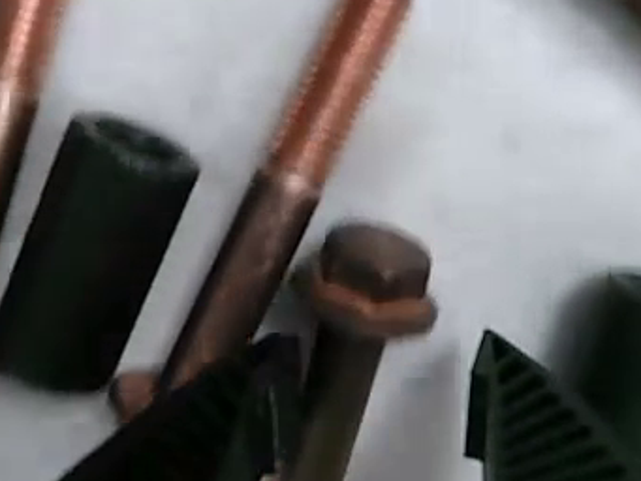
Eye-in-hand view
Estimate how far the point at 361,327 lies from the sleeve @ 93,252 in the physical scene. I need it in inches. 1.6 in
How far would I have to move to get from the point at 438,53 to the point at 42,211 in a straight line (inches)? 2.5 in
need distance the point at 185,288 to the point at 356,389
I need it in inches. 1.2 in
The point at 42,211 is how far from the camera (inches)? 4.8 in
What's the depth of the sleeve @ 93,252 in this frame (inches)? 4.8 in
